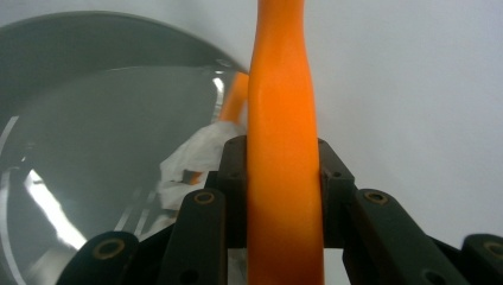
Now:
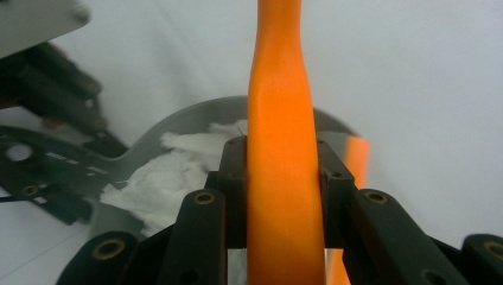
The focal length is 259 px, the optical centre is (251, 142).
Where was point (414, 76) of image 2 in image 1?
[335, 19]
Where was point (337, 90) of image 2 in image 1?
[236, 31]
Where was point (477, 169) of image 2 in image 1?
[375, 137]
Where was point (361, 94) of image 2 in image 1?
hidden
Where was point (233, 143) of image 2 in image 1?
on the gripper
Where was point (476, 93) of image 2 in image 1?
[402, 45]
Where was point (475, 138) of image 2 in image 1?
[383, 100]
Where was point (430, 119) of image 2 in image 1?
[338, 74]
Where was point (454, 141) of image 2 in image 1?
[359, 103]
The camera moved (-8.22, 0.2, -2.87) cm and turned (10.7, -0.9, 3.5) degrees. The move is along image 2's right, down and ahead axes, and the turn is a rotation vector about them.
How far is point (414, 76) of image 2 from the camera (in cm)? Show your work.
Same point in image 1: (335, 19)
Lens distortion: small
With the camera's turn undone = (335, 19) rotated by (-10.7, 0.9, -3.5) degrees = (328, 69)
Shift in x = 328 - 414 = -86 px
Pixels from centre = 328 - 251 = 77 px
Depth = (focal length · move right - pixels from centre · move ahead) / shift = (259 · (-8.22) - 77 · (-2.87)) / (-86) = (-2128.98 - (-220.99)) / (-86) = -1907.99 / (-86) = 22.2 cm
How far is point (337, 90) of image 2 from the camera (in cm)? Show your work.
Same point in image 1: (236, 31)
Lens distortion: small
With the camera's turn undone = (236, 31) rotated by (-10.7, 0.9, -3.5) degrees = (236, 86)
Shift in x = 236 - 337 = -101 px
Pixels from centre = 236 - 251 = -15 px
Depth = (focal length · move right - pixels from centre · move ahead) / shift = (259 · (-8.22) - (-15) · (-2.87)) / (-101) = (-2128.98 - 43.05) / (-101) = -2172.03 / (-101) = 21.5 cm
